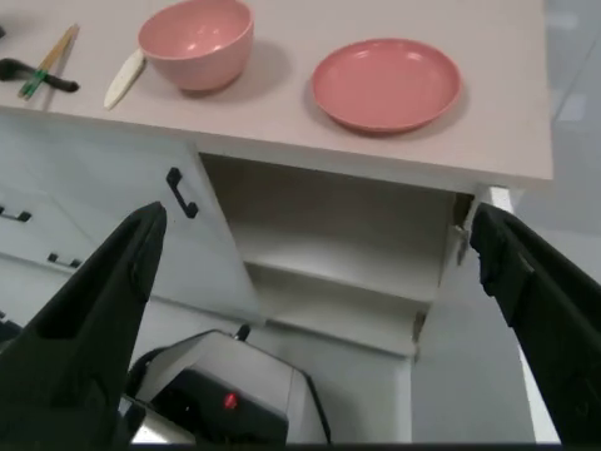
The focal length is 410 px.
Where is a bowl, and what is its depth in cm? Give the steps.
Location: (197, 35)
Opposite edges: (140, 45), (251, 45)
Size in the image = 251 − 140 = 111 px
Actual size ≈ 14.0 cm
Distance from the camera = focal length × actual size ÷ size in the image = 410 × 14.0 ÷ 111 = 51.7 cm
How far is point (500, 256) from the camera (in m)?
0.109
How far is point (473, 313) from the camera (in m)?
0.462
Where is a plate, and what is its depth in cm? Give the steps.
Location: (386, 80)
Opposite edges: (312, 85), (461, 85)
Size in the image = 461 − 312 = 149 px
Actual size ≈ 16.9 cm
Distance from the camera = focal length × actual size ÷ size in the image = 410 × 16.9 ÷ 149 = 46.5 cm
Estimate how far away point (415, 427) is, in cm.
90.1
